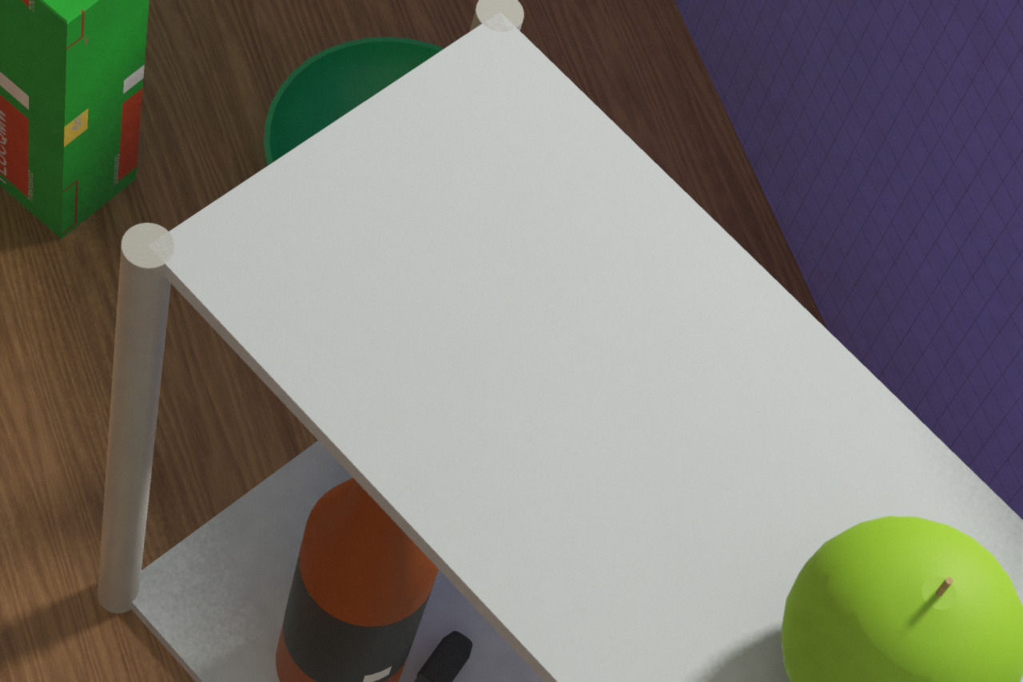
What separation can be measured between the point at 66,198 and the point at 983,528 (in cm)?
53.5

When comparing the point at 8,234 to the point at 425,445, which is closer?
the point at 425,445

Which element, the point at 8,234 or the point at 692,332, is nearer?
the point at 692,332

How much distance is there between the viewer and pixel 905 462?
2.998 feet

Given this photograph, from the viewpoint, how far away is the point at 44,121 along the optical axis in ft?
3.91

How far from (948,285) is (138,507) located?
1.310 feet

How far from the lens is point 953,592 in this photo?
80.5 centimetres

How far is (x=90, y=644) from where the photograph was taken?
3.822ft

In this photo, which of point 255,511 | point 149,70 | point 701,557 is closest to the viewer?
point 701,557

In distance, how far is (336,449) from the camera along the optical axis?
87.8cm

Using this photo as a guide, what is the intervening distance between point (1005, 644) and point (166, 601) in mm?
489

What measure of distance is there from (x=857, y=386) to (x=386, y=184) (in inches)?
7.58

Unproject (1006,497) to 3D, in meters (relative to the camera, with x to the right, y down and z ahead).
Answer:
(0.236, 0.074, 1.179)

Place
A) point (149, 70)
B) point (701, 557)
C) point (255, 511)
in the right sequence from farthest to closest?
point (149, 70), point (255, 511), point (701, 557)

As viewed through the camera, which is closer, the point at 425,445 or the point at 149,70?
the point at 425,445

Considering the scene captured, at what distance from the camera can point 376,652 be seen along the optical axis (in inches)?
42.80

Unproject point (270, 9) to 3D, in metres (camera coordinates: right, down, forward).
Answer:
(-0.132, -0.182, 1.361)

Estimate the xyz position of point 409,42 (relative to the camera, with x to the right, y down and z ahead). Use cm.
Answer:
(-5.5, -16.0, 132.6)

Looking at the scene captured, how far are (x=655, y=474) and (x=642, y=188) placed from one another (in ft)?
0.40

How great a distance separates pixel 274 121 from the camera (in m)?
1.29

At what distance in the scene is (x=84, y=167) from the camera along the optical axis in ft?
4.03

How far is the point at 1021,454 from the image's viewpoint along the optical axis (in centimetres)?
115.6

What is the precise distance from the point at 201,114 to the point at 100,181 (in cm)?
8.6
